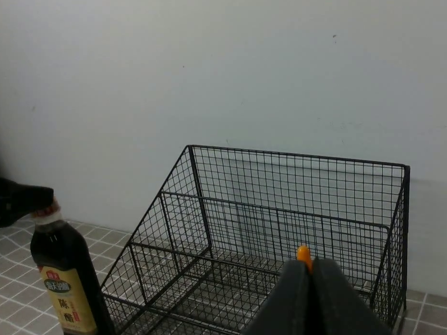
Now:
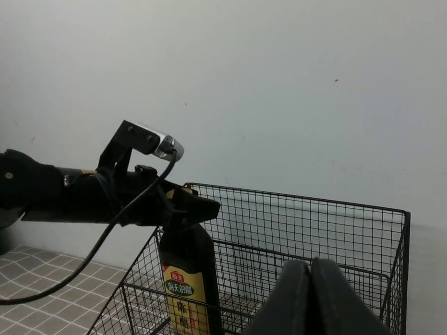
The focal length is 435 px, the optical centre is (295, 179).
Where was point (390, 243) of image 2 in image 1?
[390, 197]
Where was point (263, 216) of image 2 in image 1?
[265, 175]
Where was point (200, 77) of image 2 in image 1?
[196, 36]
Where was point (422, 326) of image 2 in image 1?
[422, 276]
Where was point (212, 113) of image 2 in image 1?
[210, 74]
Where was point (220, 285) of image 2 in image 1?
[226, 243]
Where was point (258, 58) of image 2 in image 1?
[254, 14]
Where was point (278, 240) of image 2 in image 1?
[281, 198]
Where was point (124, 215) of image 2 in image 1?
moved
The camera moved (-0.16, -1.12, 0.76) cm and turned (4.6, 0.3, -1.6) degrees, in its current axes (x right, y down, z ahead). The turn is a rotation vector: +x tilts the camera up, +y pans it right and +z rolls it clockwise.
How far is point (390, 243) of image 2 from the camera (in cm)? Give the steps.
In image 1: (390, 197)
Lens distortion: small
With the camera's turn undone = (390, 197) rotated by (-4.6, -0.3, 1.6) degrees = (387, 235)
Parallax in y = 235 - 243 = -8 px, too small to triangulate
Estimated depth ≈ 64.7 cm
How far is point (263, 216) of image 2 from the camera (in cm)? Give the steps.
In image 1: (265, 175)
Lens distortion: small
With the camera's turn undone = (265, 175) rotated by (-4.6, -0.3, 1.6) degrees = (262, 209)
Parallax in y = 209 - 216 = -7 px, too small to triangulate
Estimated depth ≈ 73.7 cm
